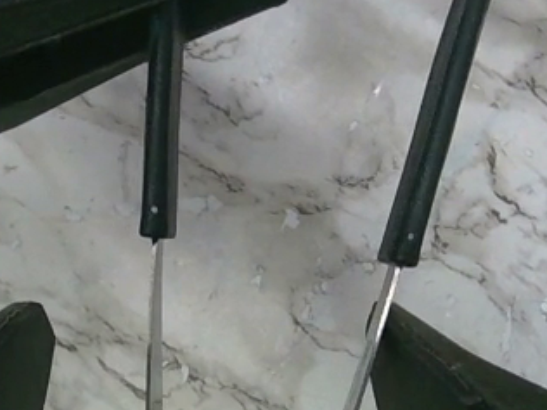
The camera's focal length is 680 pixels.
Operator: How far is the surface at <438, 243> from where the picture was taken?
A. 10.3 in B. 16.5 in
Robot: A
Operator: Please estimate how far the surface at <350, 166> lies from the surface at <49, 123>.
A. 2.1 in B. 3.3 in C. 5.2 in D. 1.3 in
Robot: C
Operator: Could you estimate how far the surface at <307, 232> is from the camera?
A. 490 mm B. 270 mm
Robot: B
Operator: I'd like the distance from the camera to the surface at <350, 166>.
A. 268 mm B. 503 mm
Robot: A
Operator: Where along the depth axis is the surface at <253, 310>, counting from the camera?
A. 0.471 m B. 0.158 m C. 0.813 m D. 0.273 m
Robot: D
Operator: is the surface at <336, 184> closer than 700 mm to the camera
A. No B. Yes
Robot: B
